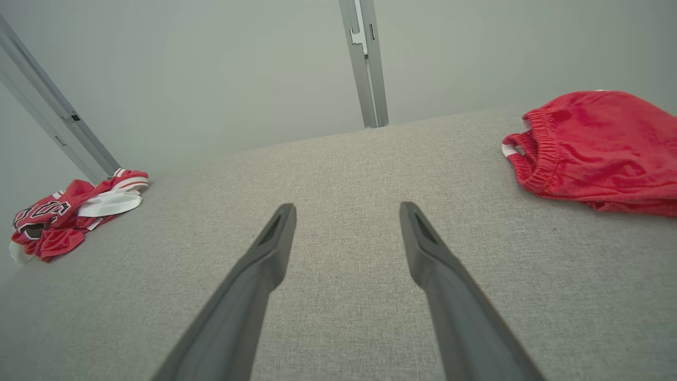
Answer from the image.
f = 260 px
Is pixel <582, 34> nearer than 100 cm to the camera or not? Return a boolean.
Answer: true
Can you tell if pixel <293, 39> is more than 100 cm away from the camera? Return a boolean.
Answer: false
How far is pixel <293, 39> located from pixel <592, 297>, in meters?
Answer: Estimated: 0.743 m.
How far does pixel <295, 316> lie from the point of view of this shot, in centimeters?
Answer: About 22.4 cm.
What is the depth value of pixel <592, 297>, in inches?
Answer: Roughly 7.1 in from the viewpoint.
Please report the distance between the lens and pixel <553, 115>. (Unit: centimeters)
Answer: Somewhere near 27.6 cm.
